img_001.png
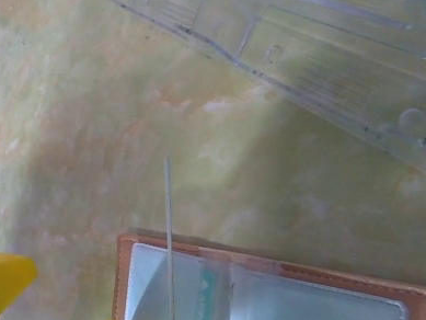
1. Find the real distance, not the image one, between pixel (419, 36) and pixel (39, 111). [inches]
10.7 inches
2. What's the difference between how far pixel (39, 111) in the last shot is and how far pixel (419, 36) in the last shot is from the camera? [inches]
7.2 inches
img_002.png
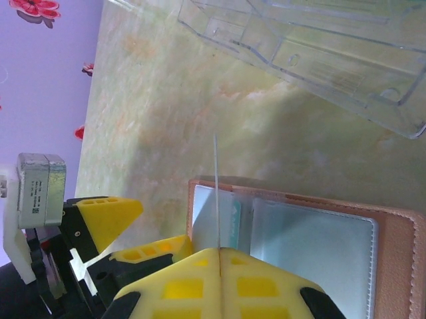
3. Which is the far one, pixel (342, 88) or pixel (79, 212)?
pixel (79, 212)
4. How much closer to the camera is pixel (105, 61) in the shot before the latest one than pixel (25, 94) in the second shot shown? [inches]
13.3 inches
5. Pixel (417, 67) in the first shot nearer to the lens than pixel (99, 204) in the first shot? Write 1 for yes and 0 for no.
1
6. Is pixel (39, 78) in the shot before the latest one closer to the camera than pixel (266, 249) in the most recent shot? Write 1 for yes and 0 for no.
0
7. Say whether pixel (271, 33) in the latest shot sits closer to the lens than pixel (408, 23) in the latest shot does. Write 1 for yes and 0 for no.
0
